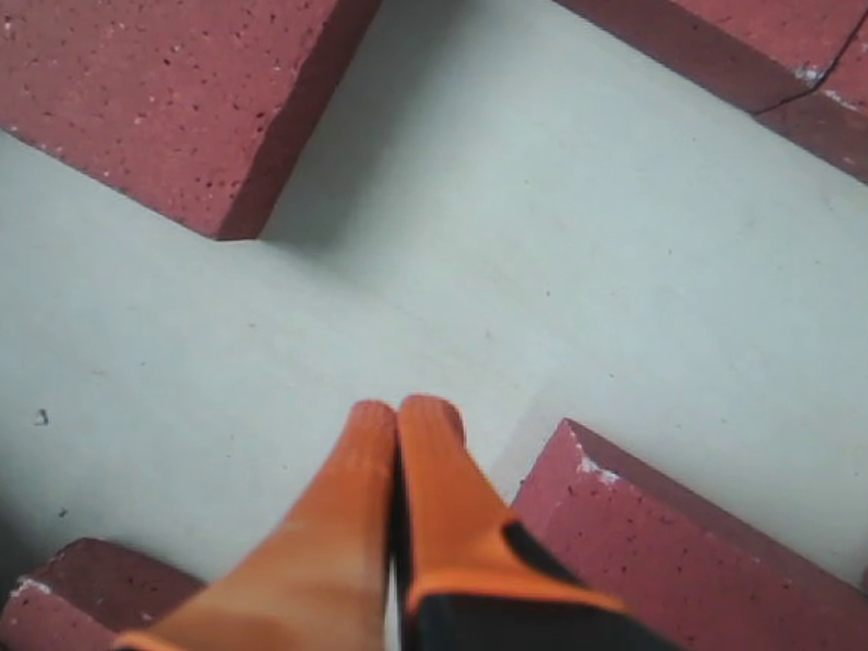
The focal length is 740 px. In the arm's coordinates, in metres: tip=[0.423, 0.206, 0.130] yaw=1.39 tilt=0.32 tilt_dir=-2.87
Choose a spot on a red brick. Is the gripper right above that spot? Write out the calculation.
Red brick: pixel (97, 589)
Where the gripper would land: (452, 316)
Gap right in the image ≈ -0.110 m
Gap up in the image ≈ -0.086 m
Image right, in the arm's axes = (cos(yaw), sin(yaw)) = (cos(1.39), sin(1.39)) = (0.180, 0.984)
Image up, in the arm's axes = (-sin(yaw), cos(yaw)) = (-0.984, 0.180)
Move = gap right × image right + gap up × image up = -0.110 × (0.180, 0.984) + (-0.086) × (-0.984, 0.180) = (0.065, -0.124) m
Target = tip + move = (0.423, 0.206) + (0.065, -0.124) = (0.488, 0.082) m
Distance to move = √(0.065² + (-0.124)²) = 0.140 m
Lined up (within 0.02 m)? 0.140 ≥ 0.02, so no
